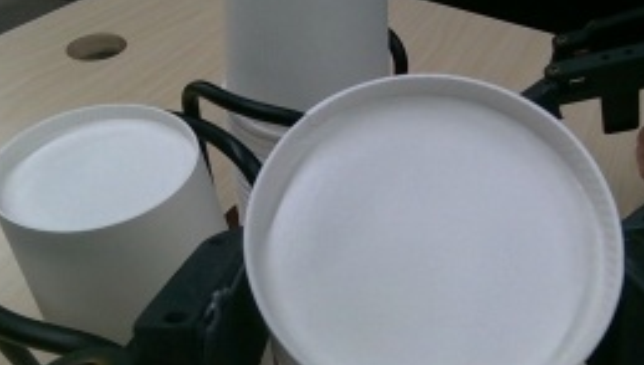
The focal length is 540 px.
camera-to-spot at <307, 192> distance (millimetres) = 82
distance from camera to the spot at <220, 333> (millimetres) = 75
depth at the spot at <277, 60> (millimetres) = 199
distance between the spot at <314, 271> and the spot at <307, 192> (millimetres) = 12
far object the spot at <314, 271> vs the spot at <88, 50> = spot at <88, 50>
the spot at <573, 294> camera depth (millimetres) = 73
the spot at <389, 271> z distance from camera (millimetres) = 76
